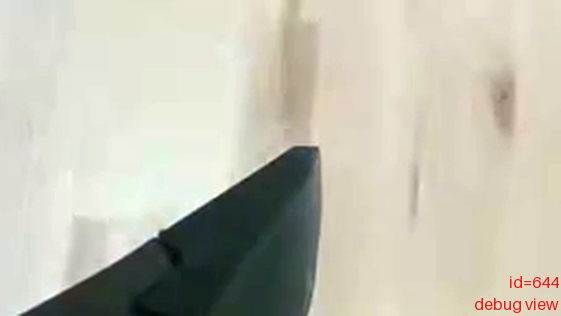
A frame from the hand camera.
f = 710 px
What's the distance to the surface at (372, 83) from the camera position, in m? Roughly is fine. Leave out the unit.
0.22
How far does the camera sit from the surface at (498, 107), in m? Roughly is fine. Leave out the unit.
0.22
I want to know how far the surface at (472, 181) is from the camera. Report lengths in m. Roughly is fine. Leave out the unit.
0.22
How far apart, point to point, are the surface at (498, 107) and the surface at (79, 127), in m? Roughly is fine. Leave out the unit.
0.13
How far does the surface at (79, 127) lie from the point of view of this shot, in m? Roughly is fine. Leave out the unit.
0.23
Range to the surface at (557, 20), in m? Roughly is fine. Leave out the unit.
0.22
